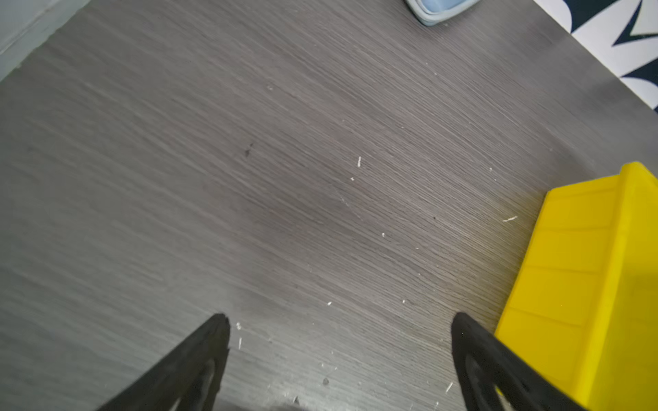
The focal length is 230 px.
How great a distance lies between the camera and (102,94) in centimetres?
16.9

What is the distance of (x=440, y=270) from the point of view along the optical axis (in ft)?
0.728

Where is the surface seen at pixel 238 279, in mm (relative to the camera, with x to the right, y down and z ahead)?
(-69, 55, 172)

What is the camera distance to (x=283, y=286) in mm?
180

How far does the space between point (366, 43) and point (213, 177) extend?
0.202 m

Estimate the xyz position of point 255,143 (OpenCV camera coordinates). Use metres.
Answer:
(-0.064, -0.046, 0.194)

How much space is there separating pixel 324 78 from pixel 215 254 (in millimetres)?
177

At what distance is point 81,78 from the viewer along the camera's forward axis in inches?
6.59

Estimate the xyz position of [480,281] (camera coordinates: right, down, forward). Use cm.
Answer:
(15.2, 7.5, 23.2)

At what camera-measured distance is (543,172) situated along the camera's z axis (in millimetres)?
287

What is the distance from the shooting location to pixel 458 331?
3.51 inches

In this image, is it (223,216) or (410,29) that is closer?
(223,216)

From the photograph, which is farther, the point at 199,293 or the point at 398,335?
the point at 398,335

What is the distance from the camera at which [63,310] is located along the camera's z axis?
0.467 feet

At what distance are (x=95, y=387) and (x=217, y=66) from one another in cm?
22.7

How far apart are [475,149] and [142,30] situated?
0.334m

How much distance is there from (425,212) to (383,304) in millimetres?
93

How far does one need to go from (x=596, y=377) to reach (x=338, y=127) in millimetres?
254

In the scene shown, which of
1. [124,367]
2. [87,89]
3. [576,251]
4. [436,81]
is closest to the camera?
[124,367]

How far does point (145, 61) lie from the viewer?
0.596 ft

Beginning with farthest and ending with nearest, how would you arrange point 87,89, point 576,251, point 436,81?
1. point 436,81
2. point 576,251
3. point 87,89

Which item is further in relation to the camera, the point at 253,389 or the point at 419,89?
the point at 419,89

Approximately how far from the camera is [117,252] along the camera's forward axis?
15.5 cm
